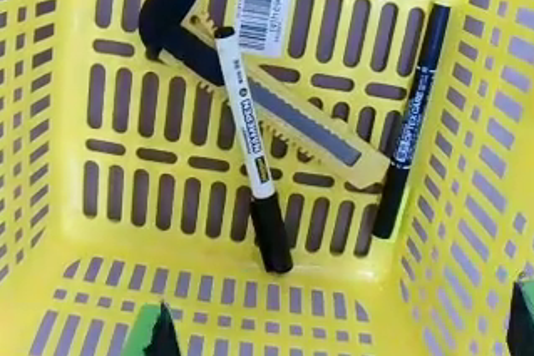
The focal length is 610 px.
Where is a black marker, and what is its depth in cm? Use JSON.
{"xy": [402, 152], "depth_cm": 30.8}
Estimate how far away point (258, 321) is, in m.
0.29
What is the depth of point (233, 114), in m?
0.28
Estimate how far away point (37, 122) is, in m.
0.27
